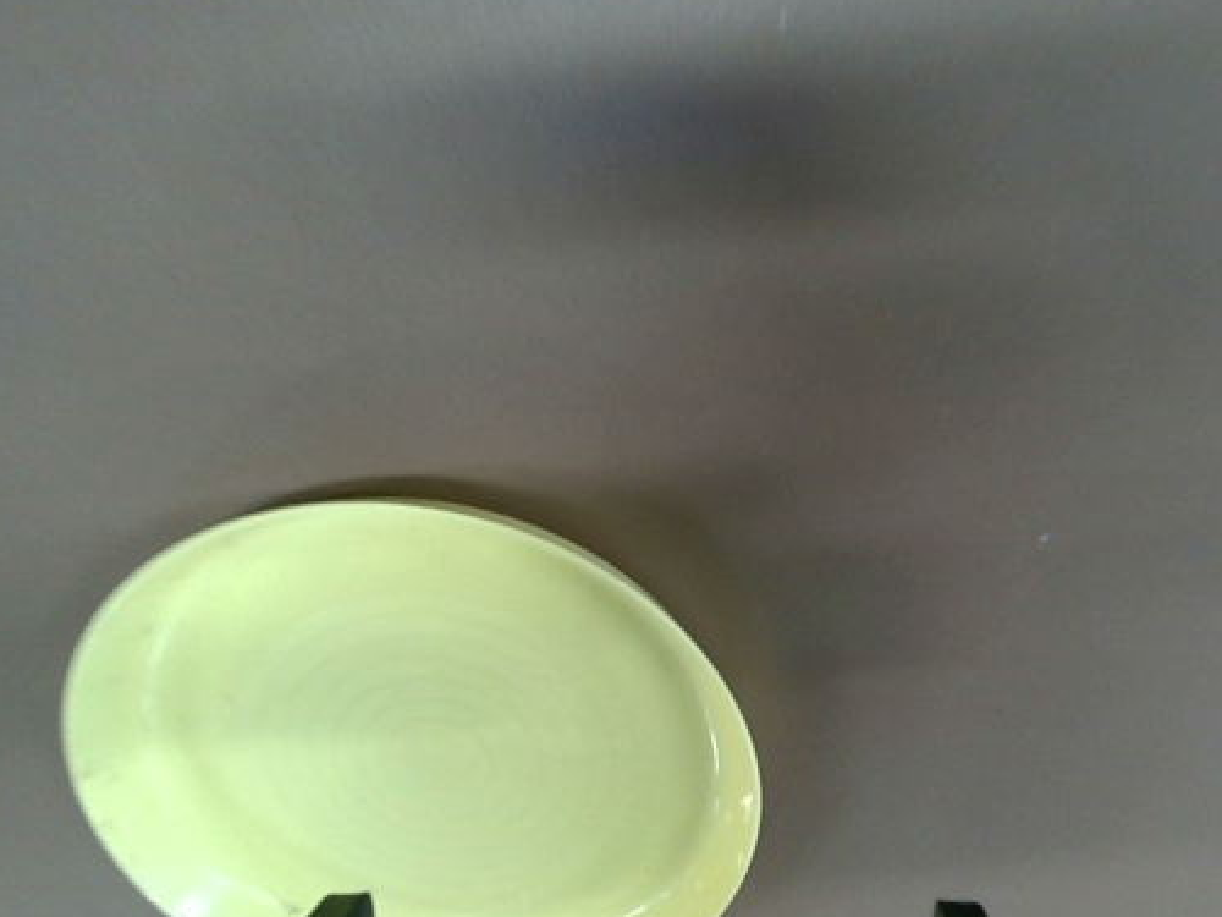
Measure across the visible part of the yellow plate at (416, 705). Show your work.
True size ≈ 18.5 cm
Edges: (78, 643), (747, 862)
Size in pixels = √((747 − 78)² + (862 − 643)²) = 704 px
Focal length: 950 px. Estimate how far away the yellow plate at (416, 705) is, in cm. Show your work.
Distance = focal length × true size ÷ size in pixels = 950 × 18.5 ÷ 704 = 25.0 cm
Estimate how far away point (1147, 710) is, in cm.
26.4
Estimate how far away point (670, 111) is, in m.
0.188
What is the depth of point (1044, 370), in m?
0.215
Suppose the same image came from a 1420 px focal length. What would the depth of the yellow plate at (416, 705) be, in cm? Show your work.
Distance = focal length × true size ÷ size in pixels = 1420 × 18.5 ÷ 704 = 37.3 cm
